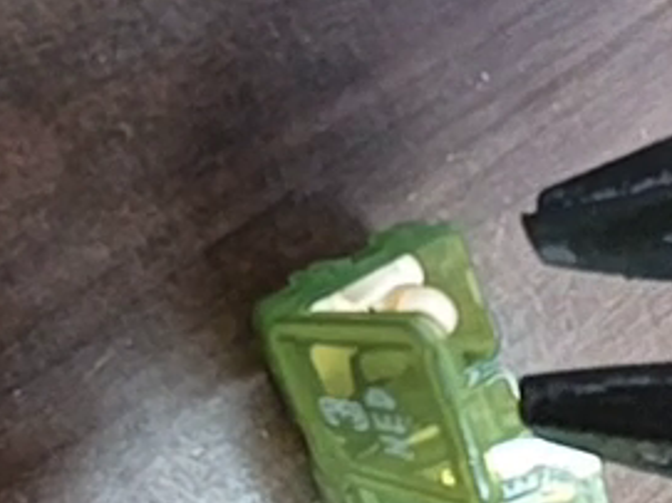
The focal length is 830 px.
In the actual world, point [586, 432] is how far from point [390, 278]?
My estimate is 58 mm.
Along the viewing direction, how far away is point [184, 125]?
Looks like 146 mm.
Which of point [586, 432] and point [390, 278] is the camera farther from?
Point [390, 278] is deeper.
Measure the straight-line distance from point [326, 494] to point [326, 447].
That's roughly 24 mm.
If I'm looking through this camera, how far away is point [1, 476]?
127 mm or so.
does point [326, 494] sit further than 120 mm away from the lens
yes
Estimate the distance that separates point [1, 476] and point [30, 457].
Around 6 mm, point to point.
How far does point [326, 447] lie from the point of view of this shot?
129 mm from the camera.
